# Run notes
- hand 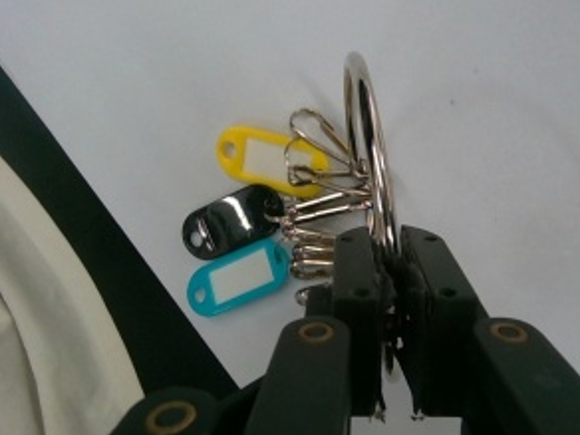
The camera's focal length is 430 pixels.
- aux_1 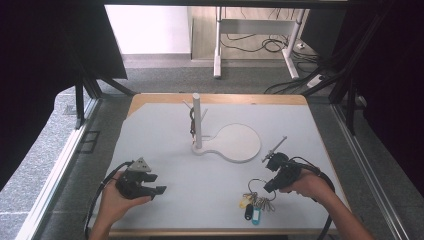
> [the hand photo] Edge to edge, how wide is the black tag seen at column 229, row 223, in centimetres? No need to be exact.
2 cm
